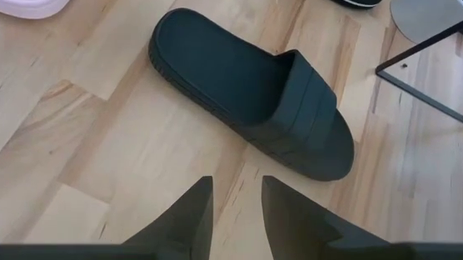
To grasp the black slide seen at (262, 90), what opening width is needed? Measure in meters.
0.094
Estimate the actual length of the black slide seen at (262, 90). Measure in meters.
0.235
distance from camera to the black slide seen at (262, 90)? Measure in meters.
0.268
